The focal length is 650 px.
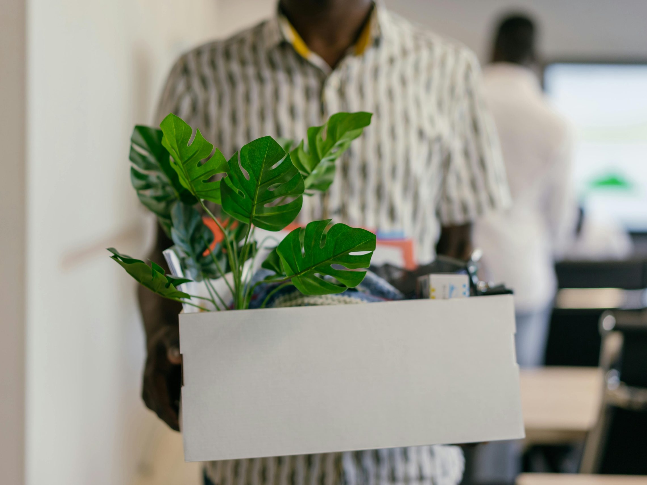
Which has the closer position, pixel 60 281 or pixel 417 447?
pixel 417 447

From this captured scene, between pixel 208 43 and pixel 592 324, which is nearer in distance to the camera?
pixel 208 43

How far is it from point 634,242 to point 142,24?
3.05m

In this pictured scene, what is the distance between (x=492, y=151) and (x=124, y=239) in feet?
3.10

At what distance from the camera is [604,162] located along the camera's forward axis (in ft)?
12.1

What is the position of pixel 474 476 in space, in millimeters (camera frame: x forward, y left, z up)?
(1648, -381, -594)

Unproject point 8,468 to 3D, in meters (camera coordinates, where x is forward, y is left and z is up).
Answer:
(0.86, 0.41, -0.30)

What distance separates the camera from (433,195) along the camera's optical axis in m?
0.91

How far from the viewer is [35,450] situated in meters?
0.89

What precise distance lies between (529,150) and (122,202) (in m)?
1.10

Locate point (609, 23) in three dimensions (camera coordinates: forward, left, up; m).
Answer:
(3.82, -1.68, 1.29)

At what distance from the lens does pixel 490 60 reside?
7.04 ft

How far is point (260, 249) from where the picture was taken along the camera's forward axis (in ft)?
1.90

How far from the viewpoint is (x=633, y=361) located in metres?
1.14

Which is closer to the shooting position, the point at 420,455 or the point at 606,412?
the point at 420,455

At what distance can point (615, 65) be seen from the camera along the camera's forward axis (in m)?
3.68

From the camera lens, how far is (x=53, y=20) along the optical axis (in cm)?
92

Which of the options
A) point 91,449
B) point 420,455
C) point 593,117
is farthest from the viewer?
point 593,117

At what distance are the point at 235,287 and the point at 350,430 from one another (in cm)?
14

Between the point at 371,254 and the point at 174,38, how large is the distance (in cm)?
209

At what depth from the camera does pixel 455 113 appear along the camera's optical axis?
892mm

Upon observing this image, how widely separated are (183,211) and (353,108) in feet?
1.28

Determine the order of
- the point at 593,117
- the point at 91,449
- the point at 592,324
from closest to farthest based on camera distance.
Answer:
the point at 91,449
the point at 592,324
the point at 593,117
